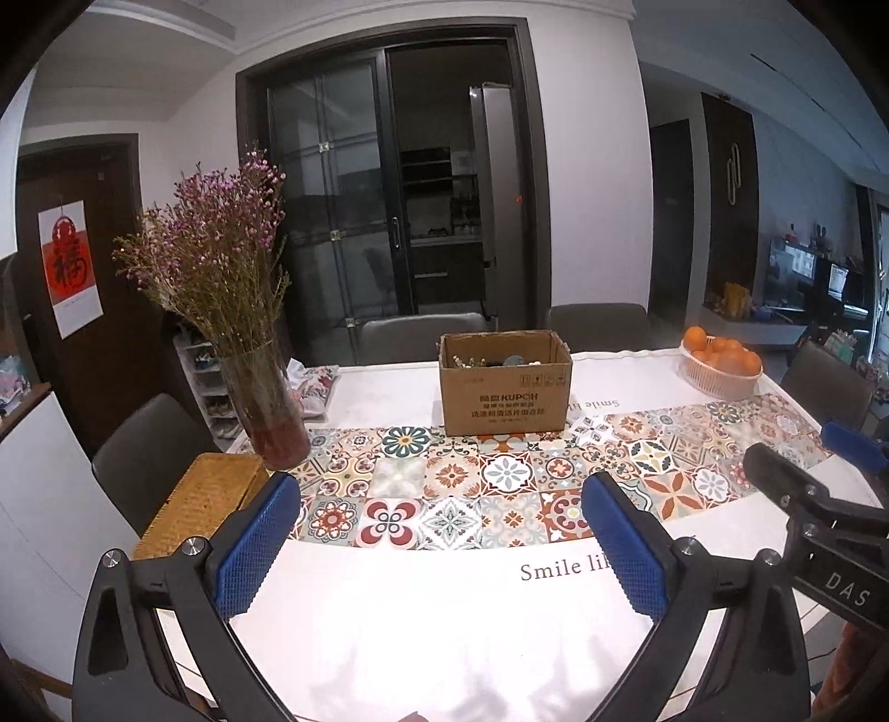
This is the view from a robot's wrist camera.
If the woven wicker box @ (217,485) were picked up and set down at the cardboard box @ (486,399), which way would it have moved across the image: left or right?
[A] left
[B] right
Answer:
B
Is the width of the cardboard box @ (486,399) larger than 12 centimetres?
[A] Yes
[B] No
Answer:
A
